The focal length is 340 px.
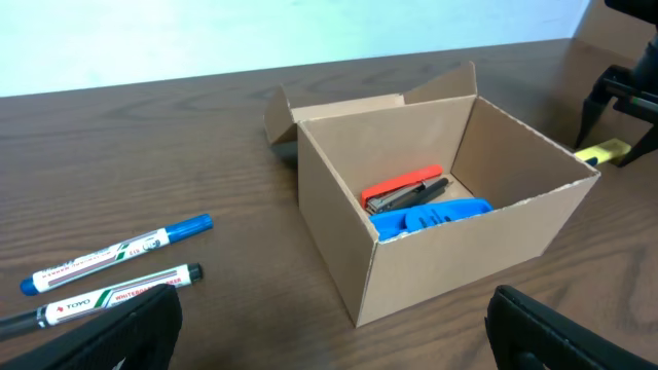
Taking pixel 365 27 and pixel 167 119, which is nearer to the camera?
pixel 167 119

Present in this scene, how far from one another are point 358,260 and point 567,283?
8.10 inches

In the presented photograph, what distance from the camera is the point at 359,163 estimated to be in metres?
0.328

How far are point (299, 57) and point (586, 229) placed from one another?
510mm

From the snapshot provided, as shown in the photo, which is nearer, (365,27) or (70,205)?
(70,205)

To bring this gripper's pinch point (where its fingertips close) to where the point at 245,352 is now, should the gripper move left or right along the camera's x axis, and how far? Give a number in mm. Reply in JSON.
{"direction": "left", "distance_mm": 58}

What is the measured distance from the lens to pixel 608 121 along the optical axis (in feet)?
1.728

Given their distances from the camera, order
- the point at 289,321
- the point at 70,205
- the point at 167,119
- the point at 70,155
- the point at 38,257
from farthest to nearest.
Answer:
the point at 167,119, the point at 70,155, the point at 70,205, the point at 38,257, the point at 289,321

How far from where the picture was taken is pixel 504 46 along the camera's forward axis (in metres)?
0.794

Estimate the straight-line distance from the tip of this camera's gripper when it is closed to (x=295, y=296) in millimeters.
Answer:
176

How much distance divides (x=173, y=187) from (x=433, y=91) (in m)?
0.310

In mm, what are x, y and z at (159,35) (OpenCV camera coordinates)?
(-262, -230, 505)

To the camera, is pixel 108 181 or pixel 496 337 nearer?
pixel 496 337

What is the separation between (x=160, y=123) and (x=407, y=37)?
504 millimetres

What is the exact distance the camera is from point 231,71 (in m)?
0.582

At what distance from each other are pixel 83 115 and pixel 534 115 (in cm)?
66.2

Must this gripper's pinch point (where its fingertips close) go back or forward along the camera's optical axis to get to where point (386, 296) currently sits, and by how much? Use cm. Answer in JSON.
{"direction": "forward", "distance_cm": 13.2}

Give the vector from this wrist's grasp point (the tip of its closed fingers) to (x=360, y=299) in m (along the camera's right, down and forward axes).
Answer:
(0.020, 0.041, 0.124)

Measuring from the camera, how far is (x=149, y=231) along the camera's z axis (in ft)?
0.990

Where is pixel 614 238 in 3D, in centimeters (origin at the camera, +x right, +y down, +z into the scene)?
(28.1, 5.3, 32.8)

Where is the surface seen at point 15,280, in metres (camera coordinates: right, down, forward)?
(-0.246, 0.073, 0.257)

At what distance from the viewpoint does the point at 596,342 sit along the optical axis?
6.3 cm

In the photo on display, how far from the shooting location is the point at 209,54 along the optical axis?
550 mm

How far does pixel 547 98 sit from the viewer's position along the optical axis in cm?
58.2

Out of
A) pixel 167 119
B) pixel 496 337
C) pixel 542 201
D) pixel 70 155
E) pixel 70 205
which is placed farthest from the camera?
pixel 167 119

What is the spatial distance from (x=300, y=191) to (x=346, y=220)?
4.21 inches

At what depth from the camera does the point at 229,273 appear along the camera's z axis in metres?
0.273
